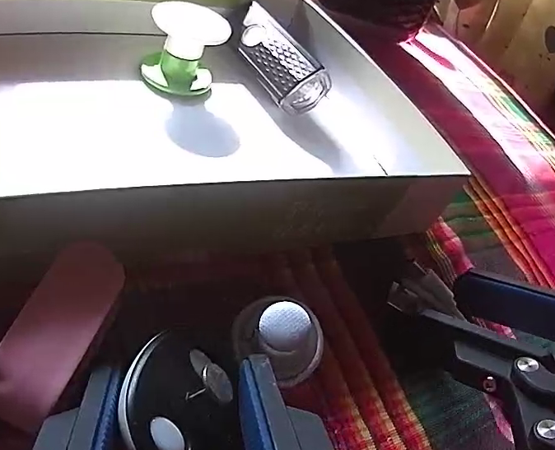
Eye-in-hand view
From the lens, pixel column 143, row 165 is about 0.177 meters away.
The camera's distance to pixel column 514, row 170 is greater than its distance to pixel column 84, row 312 by 0.203 meters.
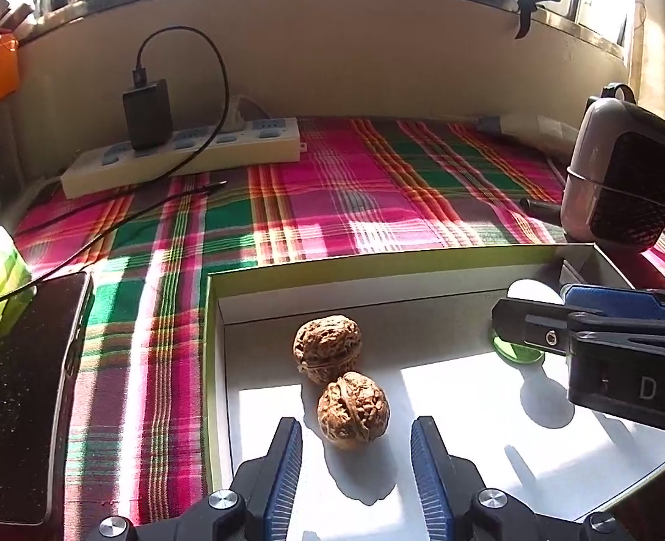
From the lens, pixel column 268, row 485 is about 0.078 meters away.
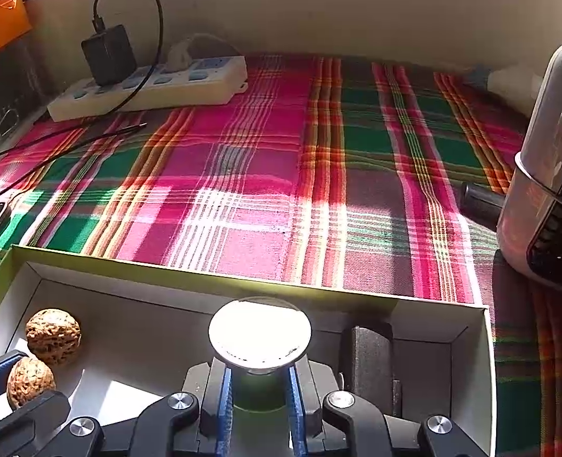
From the lens, pixel column 244, row 69 is about 0.309 meters away.
